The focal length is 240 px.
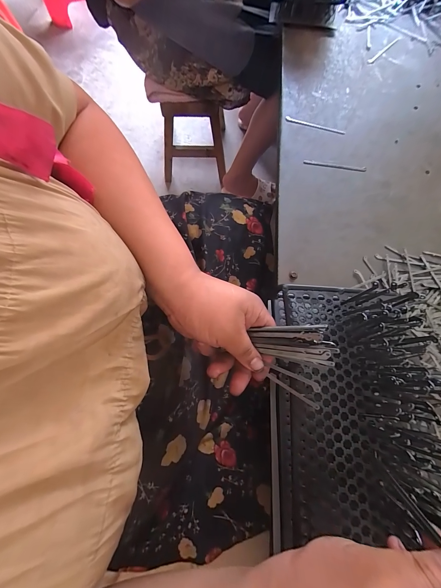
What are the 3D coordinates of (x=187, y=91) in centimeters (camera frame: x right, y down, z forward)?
(-8.9, -55.6, 66.4)

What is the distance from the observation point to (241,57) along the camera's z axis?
2.080ft

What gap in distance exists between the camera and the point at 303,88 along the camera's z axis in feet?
1.55

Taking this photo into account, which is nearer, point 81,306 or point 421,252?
point 81,306

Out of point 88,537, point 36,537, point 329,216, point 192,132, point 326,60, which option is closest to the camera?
point 36,537

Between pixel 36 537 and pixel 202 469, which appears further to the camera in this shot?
pixel 202 469

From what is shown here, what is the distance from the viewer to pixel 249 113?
1.00 meters

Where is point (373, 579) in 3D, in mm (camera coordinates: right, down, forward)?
(84, 156, 133)

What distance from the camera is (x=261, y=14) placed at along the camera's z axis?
0.57m

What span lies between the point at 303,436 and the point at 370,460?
0.07 m

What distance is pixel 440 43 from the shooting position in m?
0.55

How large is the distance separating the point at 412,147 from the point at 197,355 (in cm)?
54.1

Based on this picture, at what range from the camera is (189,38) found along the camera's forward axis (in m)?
0.59

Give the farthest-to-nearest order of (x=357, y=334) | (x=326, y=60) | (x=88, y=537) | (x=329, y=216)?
(x=326, y=60) > (x=329, y=216) > (x=357, y=334) > (x=88, y=537)

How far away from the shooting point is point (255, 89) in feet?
2.20

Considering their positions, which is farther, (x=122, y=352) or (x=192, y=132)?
(x=192, y=132)

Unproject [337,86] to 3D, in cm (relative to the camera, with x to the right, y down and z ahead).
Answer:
(23.5, -41.7, 48.6)

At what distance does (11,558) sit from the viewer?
12.0 cm

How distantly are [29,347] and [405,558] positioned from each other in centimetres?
24.7

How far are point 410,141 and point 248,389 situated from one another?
22.22 inches

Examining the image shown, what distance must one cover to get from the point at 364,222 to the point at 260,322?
0.30 metres

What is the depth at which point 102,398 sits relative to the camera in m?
0.18

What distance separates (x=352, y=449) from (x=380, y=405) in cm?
5.1
